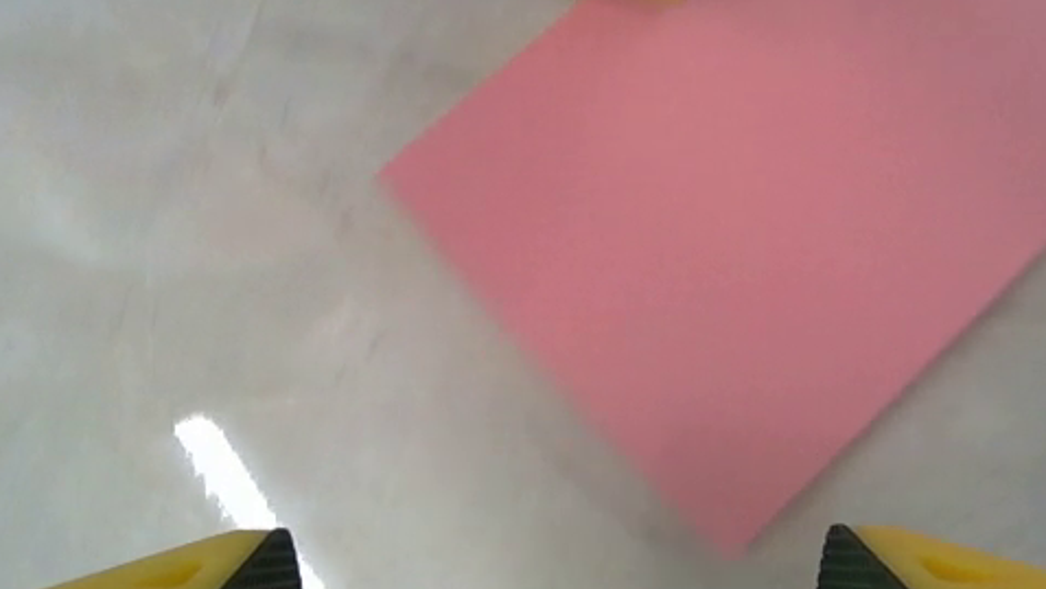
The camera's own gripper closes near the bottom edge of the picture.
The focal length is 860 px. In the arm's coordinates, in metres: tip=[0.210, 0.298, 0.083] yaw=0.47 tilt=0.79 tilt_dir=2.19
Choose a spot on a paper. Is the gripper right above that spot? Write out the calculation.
Paper: at (738, 202)
Where the gripper would land: (616, 554)
Offset right in the image: about 0.028 m
Offset up in the image: about 0.069 m
Image right, in the arm's axes = (cos(yaw), sin(yaw)) = (cos(0.47), sin(0.47)) = (0.892, 0.453)
Image up, in the arm's axes = (-sin(yaw), cos(yaw)) = (-0.453, 0.892)
Move = offset right * image right + offset up * image up = 0.028 * (0.892, 0.453) + 0.069 * (-0.453, 0.892) = (-0.006, 0.074) m
New position = tip + move = (0.210, 0.298) + (-0.006, 0.074) = (0.204, 0.372) m
Distance to move = sqrt((-0.006)^2 + 0.074^2) = 0.074 m
Lined up (within 0.02 m)? 0.074 >= 0.02, so no
